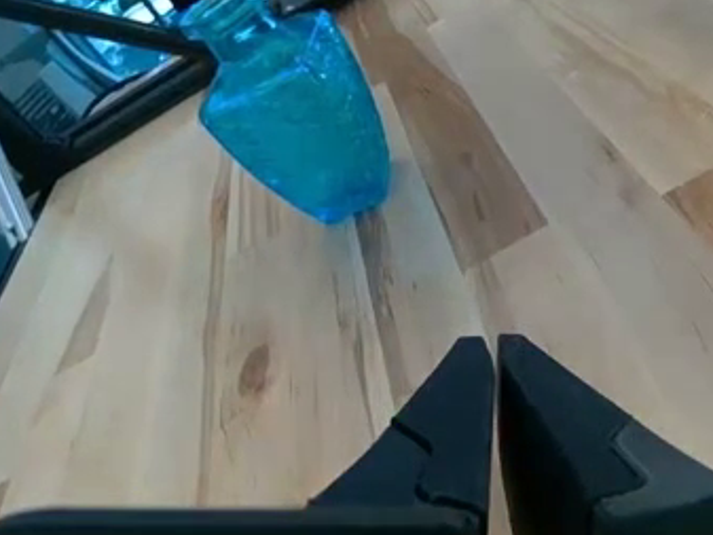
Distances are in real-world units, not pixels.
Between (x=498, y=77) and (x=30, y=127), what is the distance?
1.718ft

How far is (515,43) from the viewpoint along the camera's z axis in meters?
0.421

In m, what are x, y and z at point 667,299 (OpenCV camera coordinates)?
(0.110, 0.011, 0.233)

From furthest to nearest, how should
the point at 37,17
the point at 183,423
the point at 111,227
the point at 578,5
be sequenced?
the point at 37,17
the point at 111,227
the point at 578,5
the point at 183,423

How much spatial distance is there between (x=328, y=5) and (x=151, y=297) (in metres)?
0.361

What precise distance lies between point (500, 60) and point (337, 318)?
205 millimetres

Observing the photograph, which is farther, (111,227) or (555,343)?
(111,227)

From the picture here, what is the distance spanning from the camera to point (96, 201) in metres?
0.635

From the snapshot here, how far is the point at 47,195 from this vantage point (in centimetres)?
72.6

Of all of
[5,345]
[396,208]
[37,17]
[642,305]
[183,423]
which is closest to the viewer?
[642,305]

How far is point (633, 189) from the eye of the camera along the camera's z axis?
27.9 centimetres

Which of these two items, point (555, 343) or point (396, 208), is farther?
point (396, 208)

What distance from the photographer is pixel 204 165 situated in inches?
21.84

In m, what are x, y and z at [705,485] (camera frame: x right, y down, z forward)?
(0.032, 0.020, 0.060)

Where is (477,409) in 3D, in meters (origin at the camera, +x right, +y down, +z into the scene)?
(0.014, 0.016, 0.077)

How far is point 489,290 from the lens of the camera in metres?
0.285

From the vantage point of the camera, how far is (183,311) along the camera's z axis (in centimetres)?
41.1

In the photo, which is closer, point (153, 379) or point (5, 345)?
point (153, 379)

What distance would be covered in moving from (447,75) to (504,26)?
5.4cm

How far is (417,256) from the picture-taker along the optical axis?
0.327 metres

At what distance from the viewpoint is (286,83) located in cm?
32.6

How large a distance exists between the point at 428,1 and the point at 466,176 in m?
0.264

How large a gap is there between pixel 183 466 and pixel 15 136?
1.741ft
